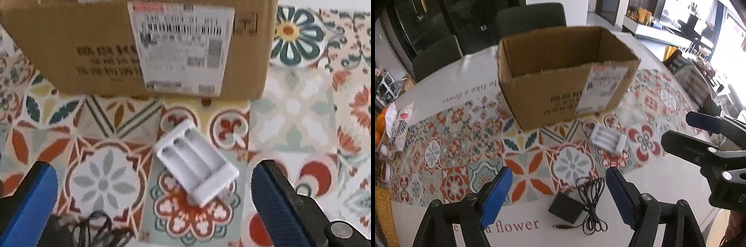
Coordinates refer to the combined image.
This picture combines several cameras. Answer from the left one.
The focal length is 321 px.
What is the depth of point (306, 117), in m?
0.30
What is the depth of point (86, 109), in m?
0.36
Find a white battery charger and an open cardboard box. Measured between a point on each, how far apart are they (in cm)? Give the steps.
White battery charger: pixel (196, 164), depth ≈ 29.3 cm
Open cardboard box: pixel (149, 46), depth ≈ 26.2 cm
Difference across the image ≈ 11.5 cm
Depth difference = 29.3 - 26.2 = 3.1 cm
Straight-line distance = √(difference across the image² + depth difference²) = √(11.5² + 3.1²) = 11.9 cm
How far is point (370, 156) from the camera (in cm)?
26.2
